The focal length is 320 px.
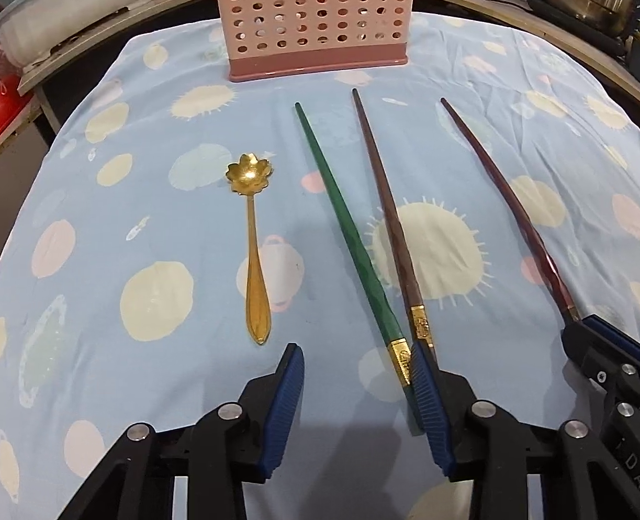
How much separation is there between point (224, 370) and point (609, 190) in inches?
12.00

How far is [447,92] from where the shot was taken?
25.2cm

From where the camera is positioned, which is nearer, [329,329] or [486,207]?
[329,329]

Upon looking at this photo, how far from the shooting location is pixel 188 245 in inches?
6.78

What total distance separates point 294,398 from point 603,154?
328 mm

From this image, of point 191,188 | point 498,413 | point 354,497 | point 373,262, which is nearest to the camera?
point 498,413

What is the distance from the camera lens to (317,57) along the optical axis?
0.889 feet

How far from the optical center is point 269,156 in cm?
20.9

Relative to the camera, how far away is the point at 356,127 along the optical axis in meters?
0.222

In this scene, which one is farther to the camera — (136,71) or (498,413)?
(136,71)

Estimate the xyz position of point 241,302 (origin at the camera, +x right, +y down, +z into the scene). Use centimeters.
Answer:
(-3.8, 2.0, 15.1)

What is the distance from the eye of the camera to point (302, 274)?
0.517ft

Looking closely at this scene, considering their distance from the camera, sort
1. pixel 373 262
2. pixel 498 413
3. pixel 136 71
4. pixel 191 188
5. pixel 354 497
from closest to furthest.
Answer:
1. pixel 498 413
2. pixel 354 497
3. pixel 373 262
4. pixel 191 188
5. pixel 136 71

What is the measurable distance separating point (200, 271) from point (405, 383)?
0.377ft

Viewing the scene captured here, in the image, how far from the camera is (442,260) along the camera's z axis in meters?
0.158

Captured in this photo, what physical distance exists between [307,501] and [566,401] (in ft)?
0.412

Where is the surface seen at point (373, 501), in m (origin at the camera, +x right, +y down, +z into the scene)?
(0.018, 0.094, 0.098)

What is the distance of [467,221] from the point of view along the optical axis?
6.76 inches

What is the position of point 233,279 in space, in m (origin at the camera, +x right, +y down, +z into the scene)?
(-0.044, 0.010, 0.158)

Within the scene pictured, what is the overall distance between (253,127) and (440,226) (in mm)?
156

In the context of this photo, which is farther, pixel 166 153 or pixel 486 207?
pixel 166 153

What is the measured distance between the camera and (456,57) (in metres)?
0.297

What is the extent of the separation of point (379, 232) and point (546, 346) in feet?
0.350
